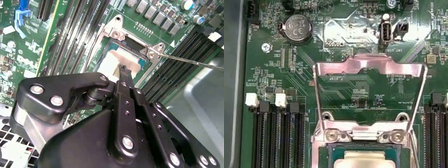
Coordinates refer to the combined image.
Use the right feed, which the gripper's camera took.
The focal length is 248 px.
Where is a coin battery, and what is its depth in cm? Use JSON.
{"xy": [295, 28], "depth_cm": 18.1}
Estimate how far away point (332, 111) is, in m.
0.182
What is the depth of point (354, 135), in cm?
17.4
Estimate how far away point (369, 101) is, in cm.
18.1
